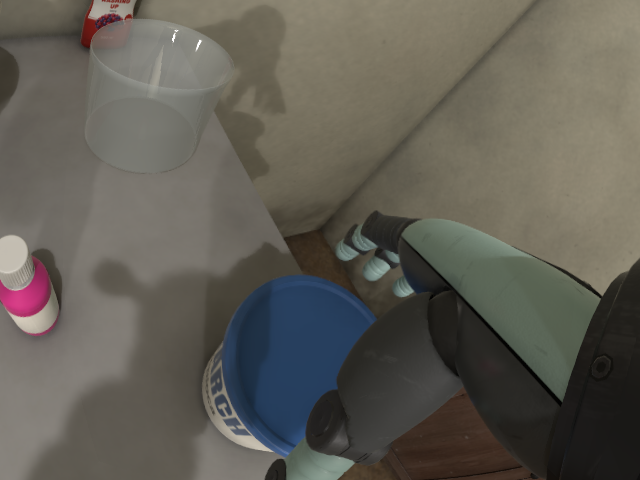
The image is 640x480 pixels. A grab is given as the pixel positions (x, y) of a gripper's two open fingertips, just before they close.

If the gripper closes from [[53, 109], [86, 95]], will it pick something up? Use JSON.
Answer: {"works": false, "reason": "misses"}

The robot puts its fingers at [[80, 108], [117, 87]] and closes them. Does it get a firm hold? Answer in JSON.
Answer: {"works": true}

